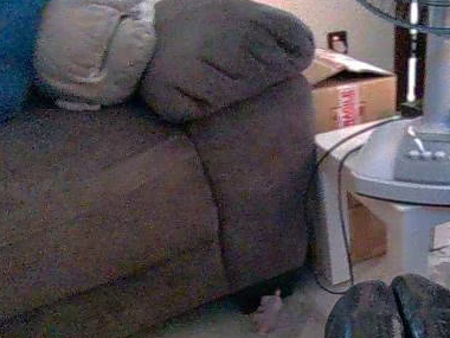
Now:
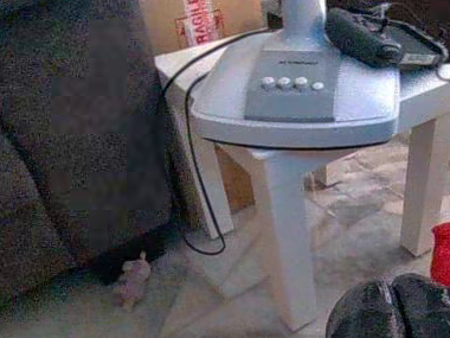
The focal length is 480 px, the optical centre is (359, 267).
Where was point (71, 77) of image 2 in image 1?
[259, 147]
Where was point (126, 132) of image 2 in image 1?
[287, 189]
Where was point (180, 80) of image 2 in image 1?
[336, 152]
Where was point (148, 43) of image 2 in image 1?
[312, 124]
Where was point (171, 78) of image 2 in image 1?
[327, 151]
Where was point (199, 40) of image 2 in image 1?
[346, 124]
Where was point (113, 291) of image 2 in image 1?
[251, 319]
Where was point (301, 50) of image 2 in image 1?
[435, 132]
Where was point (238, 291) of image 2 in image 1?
hidden
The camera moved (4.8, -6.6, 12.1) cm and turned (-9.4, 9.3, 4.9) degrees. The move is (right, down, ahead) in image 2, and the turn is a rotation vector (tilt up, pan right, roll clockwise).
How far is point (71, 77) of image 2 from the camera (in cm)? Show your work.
Same point in image 1: (259, 147)
Lens distortion: small
With the camera's turn undone = (259, 147) rotated by (9.4, -9.3, -4.9) degrees = (151, 64)
Parallax in x = 151 - 71 = 80 px
Pixels from centre = 151 - 359 = -208 px
Depth = (focal length * move right - pixels from centre * move ahead) / parallax = (480 * 4.8 - (-208) * 12.1) / 80 = (2304 - (-2516.8)) / 80 = 4820.8 / 80 = 60.3 cm
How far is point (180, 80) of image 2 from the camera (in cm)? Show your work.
Same point in image 1: (336, 152)
Lens distortion: small
With the camera's turn undone = (336, 152) rotated by (9.4, -9.3, -4.9) degrees = (239, 67)
Parallax in x = 239 - 180 = 59 px
Pixels from centre = 239 - 359 = -120 px
Depth = (focal length * move right - pixels from centre * move ahead) / parallax = (480 * 4.8 - (-120) * 12.1) / 59 = (2304 - (-1452)) / 59 = 3756 / 59 = 63.7 cm
